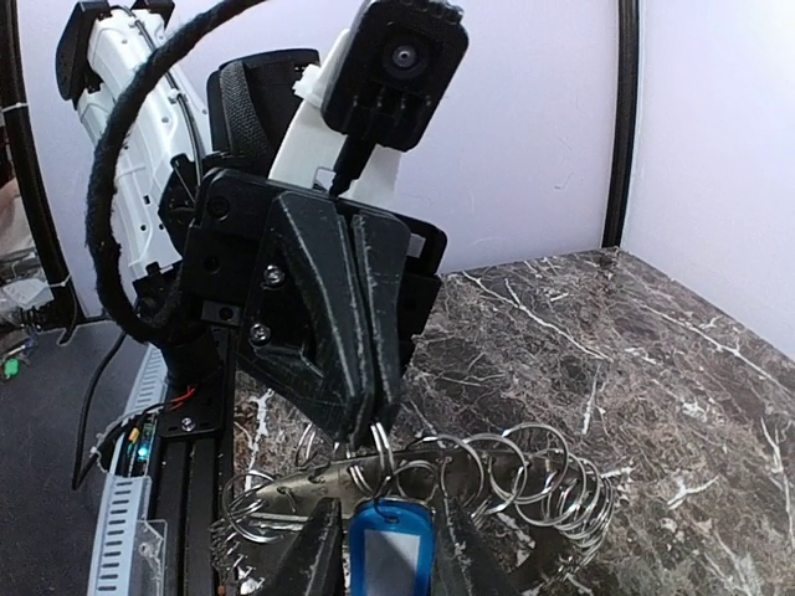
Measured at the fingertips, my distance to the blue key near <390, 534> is 6 mm.
